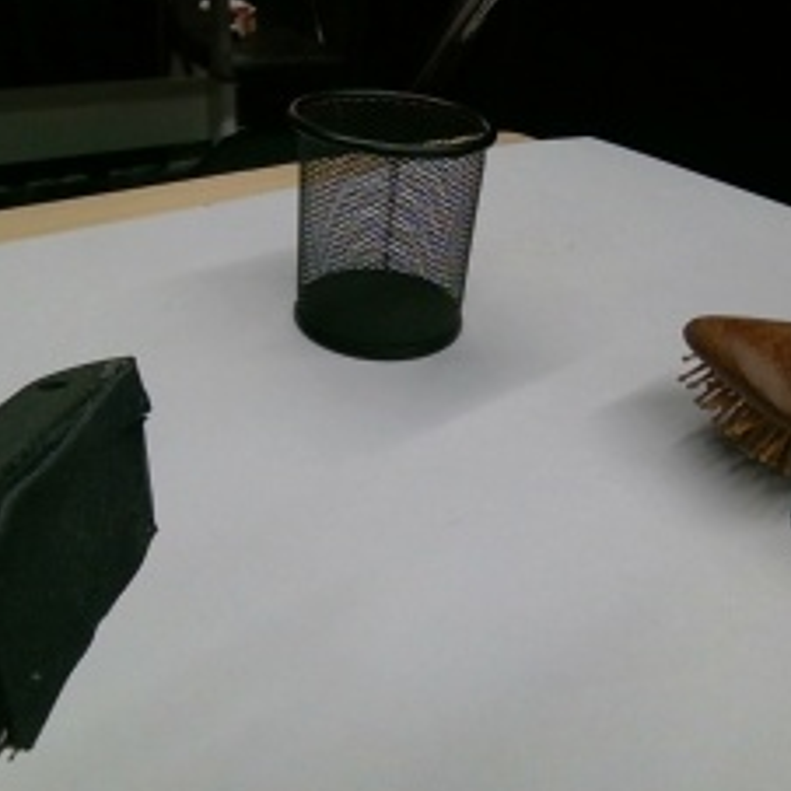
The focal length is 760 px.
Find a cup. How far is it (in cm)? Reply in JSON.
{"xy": [386, 222], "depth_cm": 31.3}
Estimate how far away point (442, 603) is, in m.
0.24
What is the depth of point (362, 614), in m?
0.23
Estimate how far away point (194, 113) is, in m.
1.77
